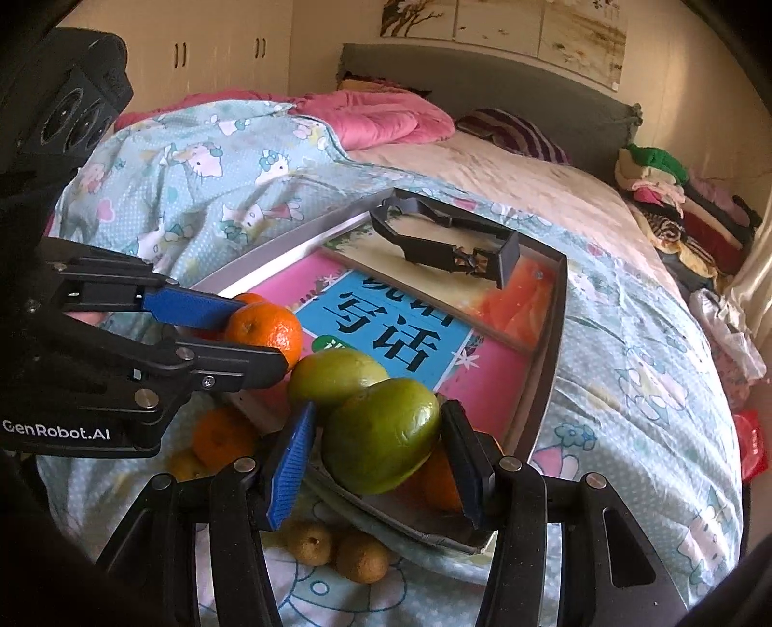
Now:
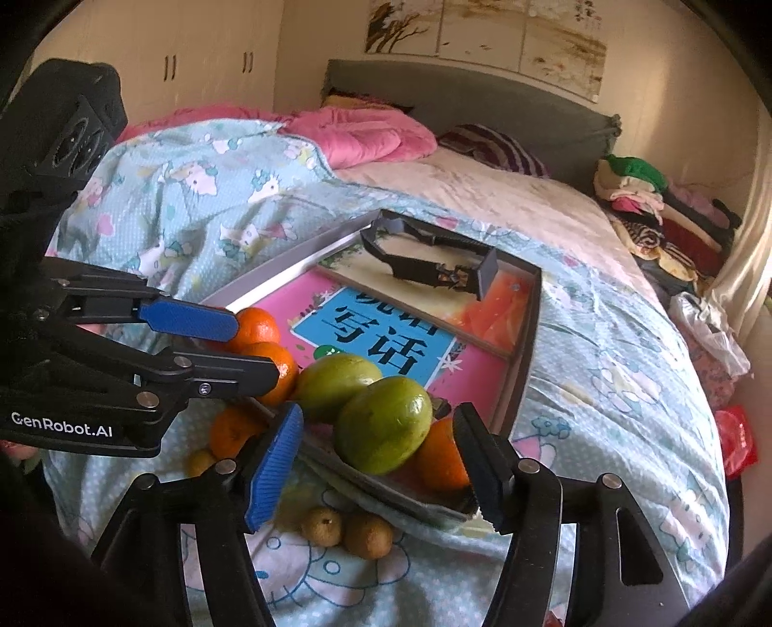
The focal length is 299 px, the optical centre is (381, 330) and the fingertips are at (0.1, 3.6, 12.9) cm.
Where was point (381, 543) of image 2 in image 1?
[374, 567]
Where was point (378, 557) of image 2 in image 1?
[371, 582]
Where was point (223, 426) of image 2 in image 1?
[205, 427]
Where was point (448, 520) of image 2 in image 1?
[453, 551]
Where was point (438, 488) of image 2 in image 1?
[441, 507]
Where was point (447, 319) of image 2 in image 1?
[464, 308]
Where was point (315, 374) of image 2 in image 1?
[307, 371]
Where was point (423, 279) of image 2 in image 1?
[438, 263]
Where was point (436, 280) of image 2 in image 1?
[453, 264]
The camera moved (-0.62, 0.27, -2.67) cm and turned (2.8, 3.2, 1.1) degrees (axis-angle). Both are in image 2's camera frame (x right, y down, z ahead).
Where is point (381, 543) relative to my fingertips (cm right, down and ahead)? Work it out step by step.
Match in image 1: (374, 567)
Lens distortion: too large to triangulate
Depth by eye ≈ 12.1 cm
Right of the camera ≈ 0.0 cm
Down from the camera ≈ 10.6 cm
Offset = (right, down, depth) - fingertips = (0.0, 10.6, 12.1) - (0.1, 3.6, 12.9) = (-0.1, 7.0, -0.8) cm
If I closed now, would that point be between the fingertips? no
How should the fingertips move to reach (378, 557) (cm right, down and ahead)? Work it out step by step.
Match in image 1: (371, 582)
Lens distortion: too large to triangulate
Depth by eye ≈ 12.0 cm
Right of the camera ≈ -0.1 cm
Down from the camera ≈ 11.6 cm
Offset = (right, down, depth) - fingertips = (-0.1, 11.6, 12.0) - (0.1, 3.6, 12.9) = (-0.2, 8.0, -0.9) cm
If I closed now, would that point be between the fingertips? no
